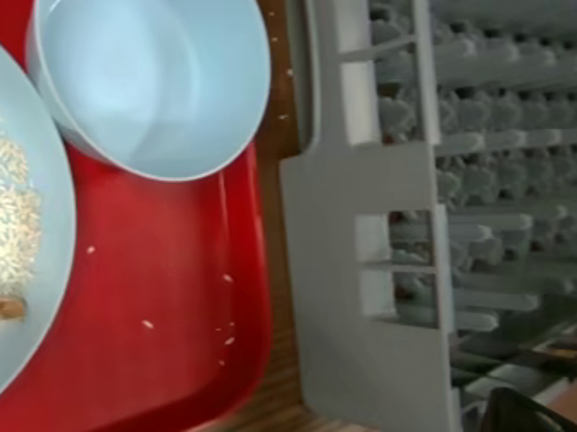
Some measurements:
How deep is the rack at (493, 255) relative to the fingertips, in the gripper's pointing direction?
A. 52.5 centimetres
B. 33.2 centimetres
B.

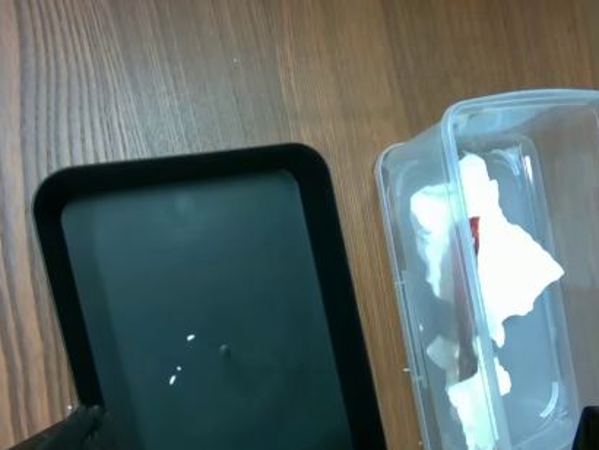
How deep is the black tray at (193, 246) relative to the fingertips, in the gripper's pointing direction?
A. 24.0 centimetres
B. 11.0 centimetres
A.

